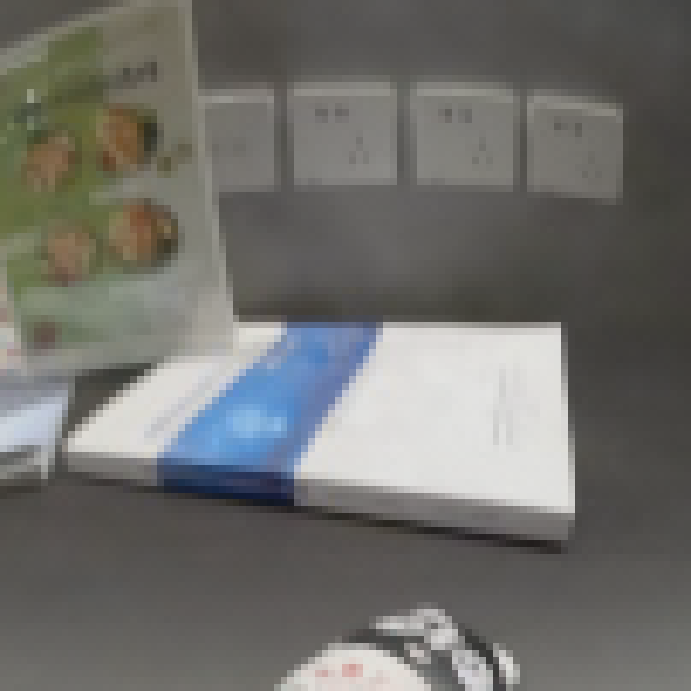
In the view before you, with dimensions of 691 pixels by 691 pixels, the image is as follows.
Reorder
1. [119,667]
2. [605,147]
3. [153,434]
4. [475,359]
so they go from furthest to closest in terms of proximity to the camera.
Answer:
[605,147] → [475,359] → [153,434] → [119,667]

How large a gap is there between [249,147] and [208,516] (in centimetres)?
33.7

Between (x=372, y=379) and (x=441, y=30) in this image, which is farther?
(x=441, y=30)

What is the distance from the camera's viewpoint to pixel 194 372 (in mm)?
438

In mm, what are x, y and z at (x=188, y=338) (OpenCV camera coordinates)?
(-130, -10, 490)

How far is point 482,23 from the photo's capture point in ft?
1.53

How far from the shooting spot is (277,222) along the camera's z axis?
53.5 cm

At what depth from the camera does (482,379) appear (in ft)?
1.31

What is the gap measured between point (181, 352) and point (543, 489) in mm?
322

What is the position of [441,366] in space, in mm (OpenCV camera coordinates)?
(67, 13, 422)

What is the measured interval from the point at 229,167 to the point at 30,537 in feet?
1.16

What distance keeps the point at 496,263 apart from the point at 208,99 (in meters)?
0.30

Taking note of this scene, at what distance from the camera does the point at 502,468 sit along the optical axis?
30.0 cm

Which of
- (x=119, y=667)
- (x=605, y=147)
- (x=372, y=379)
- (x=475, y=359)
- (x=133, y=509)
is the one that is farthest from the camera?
(x=605, y=147)

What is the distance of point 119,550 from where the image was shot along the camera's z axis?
0.913ft

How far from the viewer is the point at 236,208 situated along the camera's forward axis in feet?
1.74

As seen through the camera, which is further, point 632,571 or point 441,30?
point 441,30

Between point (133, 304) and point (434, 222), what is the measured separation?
268 millimetres

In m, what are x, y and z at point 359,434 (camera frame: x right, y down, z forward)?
(0.008, 0.050, 0.337)

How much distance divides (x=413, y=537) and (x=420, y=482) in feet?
0.09

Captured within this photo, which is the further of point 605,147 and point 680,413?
point 605,147

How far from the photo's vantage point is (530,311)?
1.810ft

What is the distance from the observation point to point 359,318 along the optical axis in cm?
56.4
